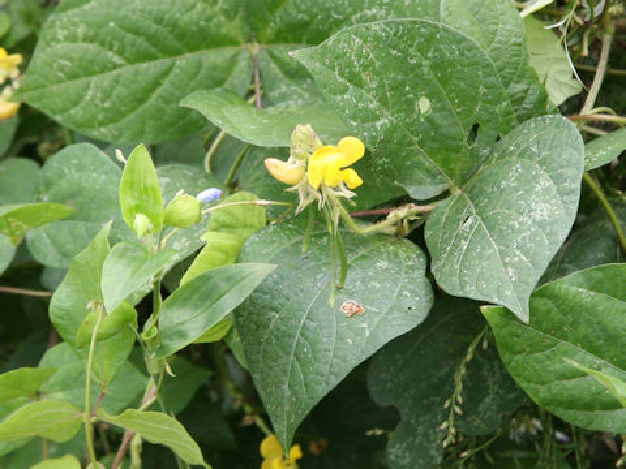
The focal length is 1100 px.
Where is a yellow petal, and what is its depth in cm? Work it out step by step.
Position in the image: (321, 163)
Opposite edges: (309, 183), (333, 146)
Apparent span = √((333 − 309)² + (183 − 146)²) = 44 px
Real span ≈ 1.3 cm
Distance = focal length × real span ÷ apparent span = 1100 × 1.3 ÷ 44 = 32.5 cm
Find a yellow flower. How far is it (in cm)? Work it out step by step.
Position in the image: (337, 164)
Opposite edges: (309, 181), (364, 146)
Apparent span = √((364 − 309)² + (181 − 146)²) = 65 px
Real span ≈ 2.0 cm
Distance = focal length × real span ÷ apparent span = 1100 × 2.0 ÷ 65 = 33.8 cm
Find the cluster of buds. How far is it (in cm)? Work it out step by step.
Position in the image: (318, 167)
Opposite edges: (265, 166), (355, 171)
Apparent span = √((355 − 265)² + (171 − 166)²) = 90 px
Real span ≈ 2.8 cm
Distance = focal length × real span ÷ apparent span = 1100 × 2.8 ÷ 90 = 34.2 cm
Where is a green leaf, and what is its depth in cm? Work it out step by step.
Position in the image: (321, 328)
Opposite edges: (256, 381), (399, 240)
Apparent span = √((399 − 256)² + (381 − 240)²) = 201 px
Real span ≈ 6.5 cm
Distance = focal length × real span ÷ apparent span = 1100 × 6.5 ÷ 201 = 35.6 cm
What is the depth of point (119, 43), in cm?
44.2
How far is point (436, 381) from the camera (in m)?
0.415
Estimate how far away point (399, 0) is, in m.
0.408
